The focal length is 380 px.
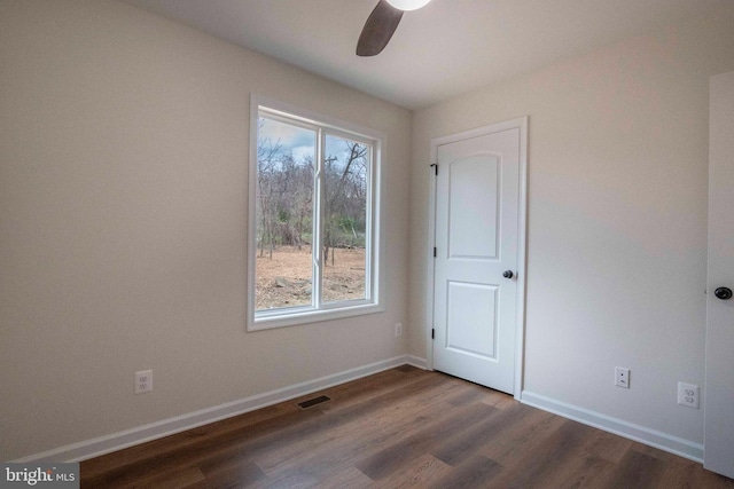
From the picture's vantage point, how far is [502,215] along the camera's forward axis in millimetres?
2945

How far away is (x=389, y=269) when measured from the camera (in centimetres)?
349

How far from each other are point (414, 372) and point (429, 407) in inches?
28.2

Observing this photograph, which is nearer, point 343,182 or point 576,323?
point 576,323

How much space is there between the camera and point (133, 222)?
2.11 metres

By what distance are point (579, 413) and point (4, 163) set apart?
349 centimetres

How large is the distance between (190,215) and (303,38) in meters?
1.31

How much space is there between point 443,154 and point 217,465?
280 centimetres

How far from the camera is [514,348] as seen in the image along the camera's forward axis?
2.87m

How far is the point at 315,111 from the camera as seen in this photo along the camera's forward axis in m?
2.90

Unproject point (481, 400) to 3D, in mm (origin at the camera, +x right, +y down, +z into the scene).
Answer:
(842, 1151, 2812)

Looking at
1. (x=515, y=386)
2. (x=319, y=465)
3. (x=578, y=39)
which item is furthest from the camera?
(x=515, y=386)

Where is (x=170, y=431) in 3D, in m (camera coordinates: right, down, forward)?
(-1.15, 1.09, 2.23)

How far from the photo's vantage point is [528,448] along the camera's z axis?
2.15 m

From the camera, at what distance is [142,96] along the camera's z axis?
7.01 ft

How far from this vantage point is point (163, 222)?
2.21 metres

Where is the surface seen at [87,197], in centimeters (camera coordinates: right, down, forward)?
(-144, -24, 197)

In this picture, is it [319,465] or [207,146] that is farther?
[207,146]

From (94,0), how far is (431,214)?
8.78 feet

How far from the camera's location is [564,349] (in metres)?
2.60

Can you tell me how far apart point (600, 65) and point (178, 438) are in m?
3.45

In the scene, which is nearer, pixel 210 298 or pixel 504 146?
pixel 210 298

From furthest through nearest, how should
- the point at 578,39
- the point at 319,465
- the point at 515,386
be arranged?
1. the point at 515,386
2. the point at 578,39
3. the point at 319,465
